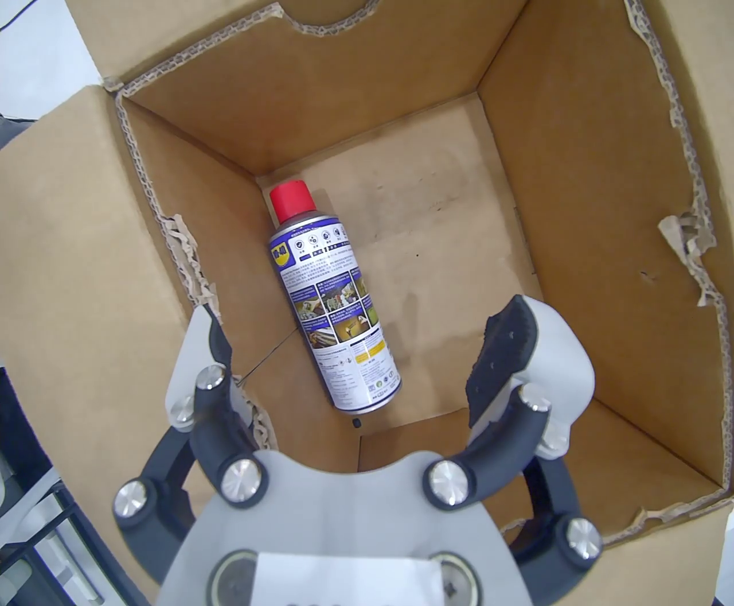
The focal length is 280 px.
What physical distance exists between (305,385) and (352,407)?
0.043 m

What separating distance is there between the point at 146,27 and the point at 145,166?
0.189 feet

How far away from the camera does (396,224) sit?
25.5 centimetres

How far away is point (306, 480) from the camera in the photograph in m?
0.060

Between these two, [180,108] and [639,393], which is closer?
[180,108]

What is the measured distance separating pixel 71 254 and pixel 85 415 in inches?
3.12

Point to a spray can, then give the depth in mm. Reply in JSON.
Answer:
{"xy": [332, 310], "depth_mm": 206}

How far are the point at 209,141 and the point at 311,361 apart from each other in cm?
17.6

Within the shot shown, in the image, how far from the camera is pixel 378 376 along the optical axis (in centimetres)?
21.6

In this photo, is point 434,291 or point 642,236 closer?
point 642,236

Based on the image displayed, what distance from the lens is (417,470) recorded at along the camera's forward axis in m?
0.060

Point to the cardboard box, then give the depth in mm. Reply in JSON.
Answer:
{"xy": [580, 171], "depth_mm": 157}

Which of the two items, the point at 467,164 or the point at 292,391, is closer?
the point at 292,391

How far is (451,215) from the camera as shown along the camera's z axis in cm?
25.0

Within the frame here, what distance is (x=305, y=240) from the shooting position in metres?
0.200

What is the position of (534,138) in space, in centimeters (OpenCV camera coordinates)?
(12.8, -11.2, 18.5)

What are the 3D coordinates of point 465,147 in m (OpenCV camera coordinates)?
(0.099, -0.133, 0.239)

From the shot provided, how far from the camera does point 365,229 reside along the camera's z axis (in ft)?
0.846

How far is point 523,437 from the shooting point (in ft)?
0.204
